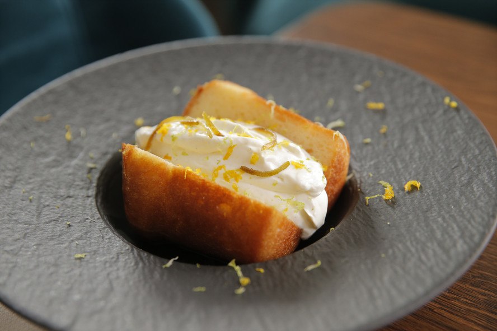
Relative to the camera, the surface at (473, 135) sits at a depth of 38.4cm.
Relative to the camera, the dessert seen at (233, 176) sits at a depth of 34.7cm.
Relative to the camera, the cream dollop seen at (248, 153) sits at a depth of 35.1cm.
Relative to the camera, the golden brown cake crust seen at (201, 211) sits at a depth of 34.4cm.
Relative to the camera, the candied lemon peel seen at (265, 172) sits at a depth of 34.4cm.
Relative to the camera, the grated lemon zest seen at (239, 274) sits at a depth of 31.9cm.
